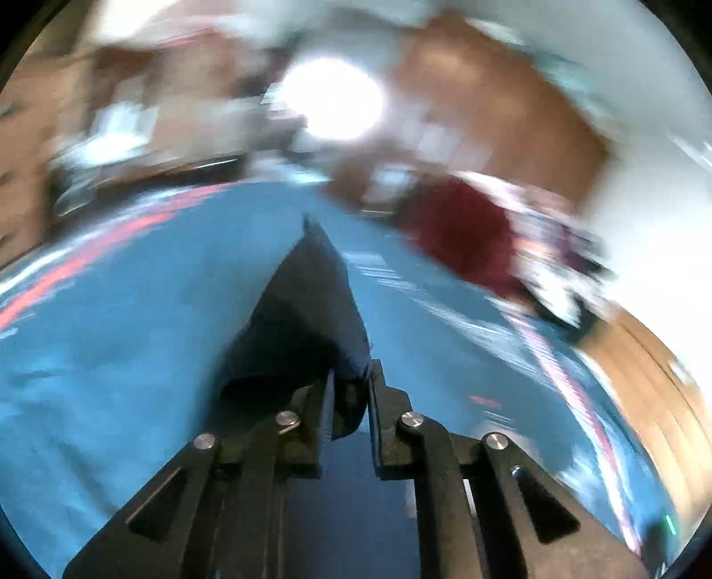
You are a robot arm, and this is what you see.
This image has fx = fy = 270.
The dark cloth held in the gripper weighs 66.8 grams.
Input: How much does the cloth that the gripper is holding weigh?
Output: It weighs 66.8 grams.
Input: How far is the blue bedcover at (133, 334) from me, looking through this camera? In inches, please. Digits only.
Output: 8.0
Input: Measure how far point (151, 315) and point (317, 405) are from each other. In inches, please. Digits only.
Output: 9.8
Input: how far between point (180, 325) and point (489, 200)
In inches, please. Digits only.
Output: 51.4
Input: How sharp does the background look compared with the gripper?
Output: The background is smeared with motion blur, while the gripper is much sharper.
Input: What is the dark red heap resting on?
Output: It appears to be resting on the blue cover, near its far edge.
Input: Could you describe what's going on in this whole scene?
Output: A dark two-fingered gripper is holding a bunched-up piece of dark cloth above a wide blue covered surface, which looks like a bed. Behind it are a dark red heap, other jumbled items, wooden furniture and a pale wall. A bright light glows near the top of the view.
